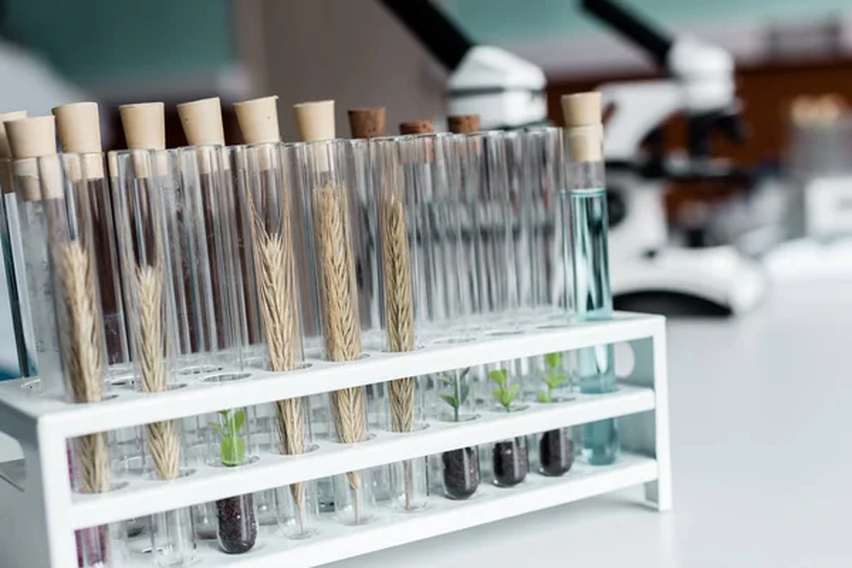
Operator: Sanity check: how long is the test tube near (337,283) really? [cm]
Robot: About 18.9 centimetres, I think.
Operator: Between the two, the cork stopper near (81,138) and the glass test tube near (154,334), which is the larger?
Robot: The glass test tube is the larger one.
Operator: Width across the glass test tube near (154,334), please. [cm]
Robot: My estimate is 1.8 centimetres.
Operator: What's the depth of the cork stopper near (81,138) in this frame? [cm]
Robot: It's 71.1 centimetres away.
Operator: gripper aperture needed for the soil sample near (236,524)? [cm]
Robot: Just about 1.6 centimetres.
